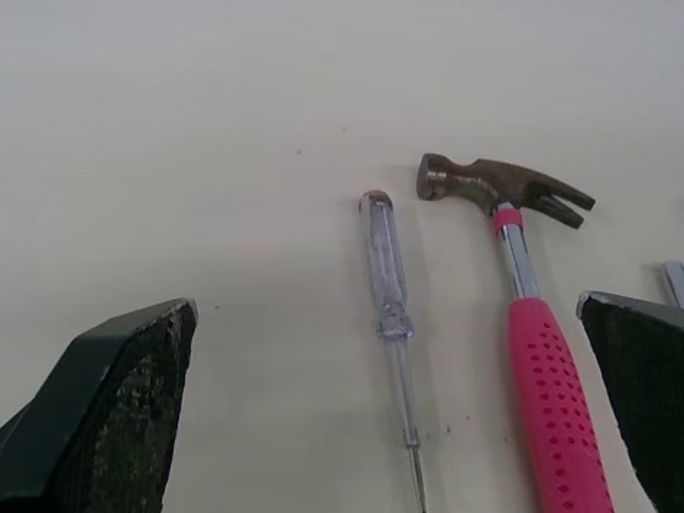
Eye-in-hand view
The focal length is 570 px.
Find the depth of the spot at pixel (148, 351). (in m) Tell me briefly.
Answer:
Depth: 0.080 m.
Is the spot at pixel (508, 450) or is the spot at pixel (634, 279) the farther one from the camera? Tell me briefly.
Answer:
It's the spot at pixel (634, 279).
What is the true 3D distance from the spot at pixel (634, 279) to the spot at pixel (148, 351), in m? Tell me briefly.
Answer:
Best guess: 0.202 m.
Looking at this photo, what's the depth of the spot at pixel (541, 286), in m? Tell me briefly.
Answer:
Close to 0.215 m.
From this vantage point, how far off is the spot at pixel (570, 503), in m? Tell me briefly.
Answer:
Roughly 0.151 m.
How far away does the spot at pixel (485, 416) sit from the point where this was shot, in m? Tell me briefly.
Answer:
About 0.173 m from the camera.
